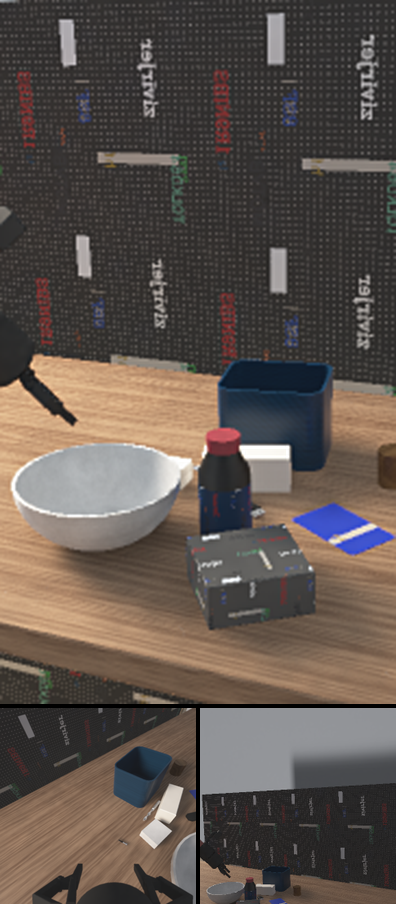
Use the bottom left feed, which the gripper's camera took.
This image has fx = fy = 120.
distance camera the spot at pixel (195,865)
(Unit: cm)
21.6
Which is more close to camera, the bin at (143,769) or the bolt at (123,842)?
bolt
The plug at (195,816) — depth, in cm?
27.0
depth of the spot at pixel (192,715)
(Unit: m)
0.633
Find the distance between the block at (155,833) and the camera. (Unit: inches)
9.4
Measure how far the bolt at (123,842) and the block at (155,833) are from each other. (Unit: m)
0.064
